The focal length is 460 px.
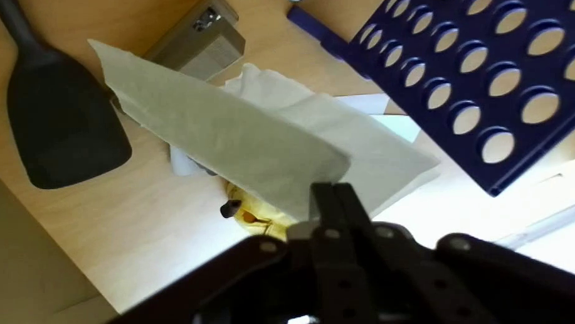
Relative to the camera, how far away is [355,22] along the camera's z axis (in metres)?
0.47

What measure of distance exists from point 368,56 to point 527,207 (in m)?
0.67

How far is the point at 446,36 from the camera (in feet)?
1.23

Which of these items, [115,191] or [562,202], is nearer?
[115,191]

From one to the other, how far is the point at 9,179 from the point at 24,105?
107mm

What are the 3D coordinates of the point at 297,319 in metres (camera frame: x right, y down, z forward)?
(0.003, 0.044, 0.129)

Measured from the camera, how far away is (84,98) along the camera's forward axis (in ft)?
1.27

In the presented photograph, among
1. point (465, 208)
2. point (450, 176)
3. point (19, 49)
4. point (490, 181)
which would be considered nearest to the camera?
point (490, 181)

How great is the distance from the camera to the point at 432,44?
0.37 m

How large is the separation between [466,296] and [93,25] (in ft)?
1.20

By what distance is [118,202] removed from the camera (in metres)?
0.52

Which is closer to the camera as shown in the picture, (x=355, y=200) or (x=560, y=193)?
(x=355, y=200)

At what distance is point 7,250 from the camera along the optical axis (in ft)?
3.11

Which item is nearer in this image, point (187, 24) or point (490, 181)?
point (490, 181)

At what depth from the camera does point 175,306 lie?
96 mm

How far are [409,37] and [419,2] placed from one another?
1.24 inches

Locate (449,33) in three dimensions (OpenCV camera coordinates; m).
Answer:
(0.128, -0.102, 0.374)

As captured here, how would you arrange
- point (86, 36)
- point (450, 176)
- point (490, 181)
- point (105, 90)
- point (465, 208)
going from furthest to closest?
point (465, 208), point (450, 176), point (105, 90), point (86, 36), point (490, 181)

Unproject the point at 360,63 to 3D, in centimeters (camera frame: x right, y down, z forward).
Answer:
(6.6, -9.0, 42.7)

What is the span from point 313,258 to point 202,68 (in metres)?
0.29

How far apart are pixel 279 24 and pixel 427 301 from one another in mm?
383

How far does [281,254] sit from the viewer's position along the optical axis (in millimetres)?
118

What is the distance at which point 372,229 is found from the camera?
13.1 centimetres
